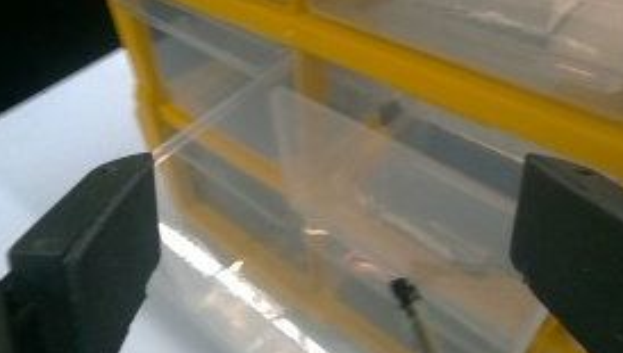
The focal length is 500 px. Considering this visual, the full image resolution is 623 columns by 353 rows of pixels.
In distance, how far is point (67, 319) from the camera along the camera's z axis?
6.6cm

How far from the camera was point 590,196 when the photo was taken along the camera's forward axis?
8.2 cm

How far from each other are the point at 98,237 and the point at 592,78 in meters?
0.13

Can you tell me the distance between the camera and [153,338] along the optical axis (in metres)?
0.33

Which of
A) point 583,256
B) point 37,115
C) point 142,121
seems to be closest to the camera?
point 583,256

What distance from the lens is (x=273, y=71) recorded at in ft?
0.62

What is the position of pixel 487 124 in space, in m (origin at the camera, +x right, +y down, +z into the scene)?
(0.053, -0.016, 0.151)

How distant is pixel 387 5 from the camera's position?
0.16m

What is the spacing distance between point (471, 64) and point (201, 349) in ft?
0.84

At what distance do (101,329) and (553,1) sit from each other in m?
0.13

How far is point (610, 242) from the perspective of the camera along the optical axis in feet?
0.26

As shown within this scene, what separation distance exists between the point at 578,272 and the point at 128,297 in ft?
0.25

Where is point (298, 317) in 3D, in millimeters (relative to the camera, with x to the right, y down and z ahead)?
(-9, 94, 335)

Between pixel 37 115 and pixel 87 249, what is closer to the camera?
pixel 87 249

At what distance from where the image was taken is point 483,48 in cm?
14.9

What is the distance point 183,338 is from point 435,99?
24.9 cm

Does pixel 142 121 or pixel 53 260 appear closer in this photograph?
pixel 53 260

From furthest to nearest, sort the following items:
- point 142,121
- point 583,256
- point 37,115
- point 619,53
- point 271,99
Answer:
point 37,115 > point 142,121 > point 271,99 > point 619,53 > point 583,256

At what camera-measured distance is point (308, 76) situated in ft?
0.65

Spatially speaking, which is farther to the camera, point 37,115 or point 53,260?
point 37,115

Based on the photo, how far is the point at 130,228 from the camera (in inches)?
3.27

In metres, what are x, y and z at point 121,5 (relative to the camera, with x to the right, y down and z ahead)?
(-0.099, -0.089, 0.251)
